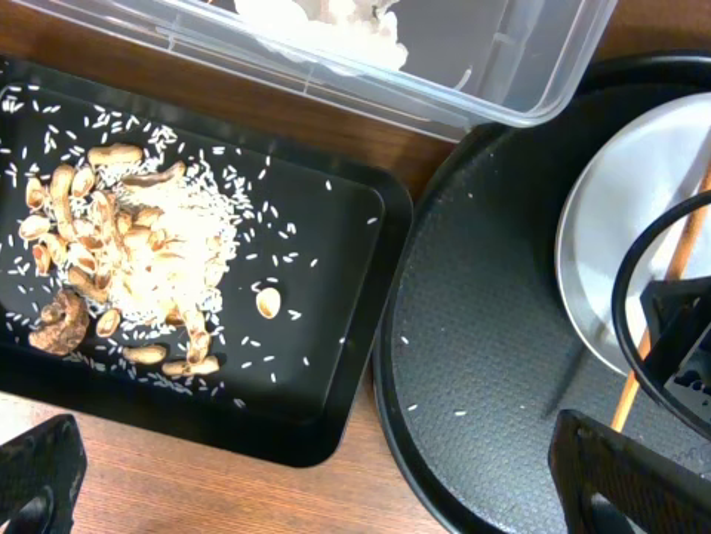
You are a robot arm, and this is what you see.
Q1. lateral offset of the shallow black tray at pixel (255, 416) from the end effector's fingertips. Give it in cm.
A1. 4.5 left

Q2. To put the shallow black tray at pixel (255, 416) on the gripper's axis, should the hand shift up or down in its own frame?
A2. down

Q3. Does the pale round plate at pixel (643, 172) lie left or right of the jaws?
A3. right

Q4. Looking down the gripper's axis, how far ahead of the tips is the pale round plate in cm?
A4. 23.3

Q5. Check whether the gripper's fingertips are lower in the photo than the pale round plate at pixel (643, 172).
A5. Yes

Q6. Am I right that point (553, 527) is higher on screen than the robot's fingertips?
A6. No

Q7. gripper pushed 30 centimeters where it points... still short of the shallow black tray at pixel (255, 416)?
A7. No

